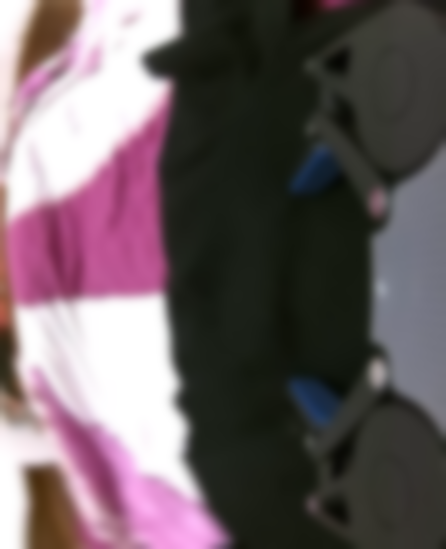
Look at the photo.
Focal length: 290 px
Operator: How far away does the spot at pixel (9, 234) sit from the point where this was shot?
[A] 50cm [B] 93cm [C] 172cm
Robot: A
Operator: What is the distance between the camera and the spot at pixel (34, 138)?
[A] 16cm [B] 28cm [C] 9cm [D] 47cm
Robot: D
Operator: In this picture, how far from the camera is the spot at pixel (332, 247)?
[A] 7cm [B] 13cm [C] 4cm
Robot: B
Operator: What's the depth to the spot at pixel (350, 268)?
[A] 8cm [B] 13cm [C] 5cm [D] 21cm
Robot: B
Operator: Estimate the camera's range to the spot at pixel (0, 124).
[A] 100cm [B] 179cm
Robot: B
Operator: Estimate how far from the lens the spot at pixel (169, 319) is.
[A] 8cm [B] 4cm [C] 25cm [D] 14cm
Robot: C
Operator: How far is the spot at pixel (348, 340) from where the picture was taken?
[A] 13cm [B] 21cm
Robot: A
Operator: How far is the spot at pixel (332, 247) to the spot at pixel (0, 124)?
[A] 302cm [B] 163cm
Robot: A
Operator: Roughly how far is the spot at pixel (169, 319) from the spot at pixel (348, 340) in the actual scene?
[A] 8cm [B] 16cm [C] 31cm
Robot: B
